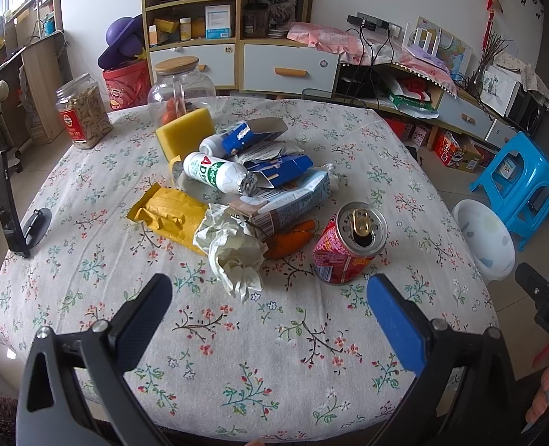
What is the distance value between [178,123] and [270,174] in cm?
16.3

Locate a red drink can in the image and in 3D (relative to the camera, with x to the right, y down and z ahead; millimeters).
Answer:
(347, 245), at (56, 18, 173)

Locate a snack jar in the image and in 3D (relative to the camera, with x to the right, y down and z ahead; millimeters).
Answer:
(82, 110), at (-373, -213, 296)

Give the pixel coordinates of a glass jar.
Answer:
(180, 86)

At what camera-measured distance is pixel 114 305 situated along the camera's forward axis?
0.187 m

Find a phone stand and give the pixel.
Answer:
(8,203)

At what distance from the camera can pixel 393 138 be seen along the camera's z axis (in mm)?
435

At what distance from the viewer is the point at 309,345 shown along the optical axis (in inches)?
7.51

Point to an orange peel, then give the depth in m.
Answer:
(290,239), 0.246 m

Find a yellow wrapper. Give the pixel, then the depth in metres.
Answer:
(167, 217), 0.245 metres

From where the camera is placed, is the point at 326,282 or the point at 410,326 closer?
the point at 410,326

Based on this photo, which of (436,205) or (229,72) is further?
(229,72)

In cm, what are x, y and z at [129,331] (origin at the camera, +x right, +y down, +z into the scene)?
(-5.2, 4.0, 6.6)

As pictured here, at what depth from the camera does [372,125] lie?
45.8 cm

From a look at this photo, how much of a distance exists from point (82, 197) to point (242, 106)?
36.2 cm

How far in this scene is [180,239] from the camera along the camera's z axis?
23.6 cm

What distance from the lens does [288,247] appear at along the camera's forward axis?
0.243 metres

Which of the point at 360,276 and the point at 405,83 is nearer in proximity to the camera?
the point at 360,276

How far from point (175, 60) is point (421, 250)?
0.506m

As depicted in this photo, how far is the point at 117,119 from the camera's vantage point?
0.419 meters

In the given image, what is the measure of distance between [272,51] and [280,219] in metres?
0.764

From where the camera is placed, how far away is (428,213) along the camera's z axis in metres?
0.307

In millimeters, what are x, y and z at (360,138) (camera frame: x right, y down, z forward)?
(172, -165, 417)
